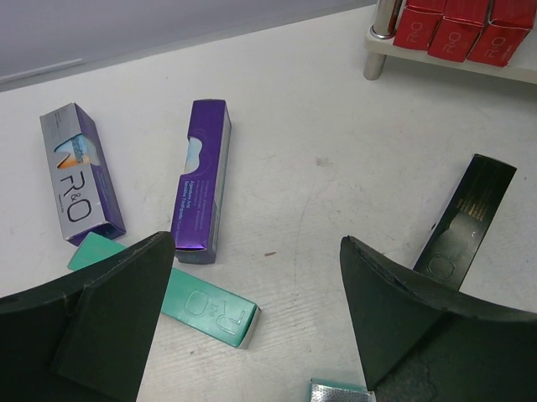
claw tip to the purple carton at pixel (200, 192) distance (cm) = 20.2
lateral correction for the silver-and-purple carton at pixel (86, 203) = left
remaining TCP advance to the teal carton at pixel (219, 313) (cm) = 2.5
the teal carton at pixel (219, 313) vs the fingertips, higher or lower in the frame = lower
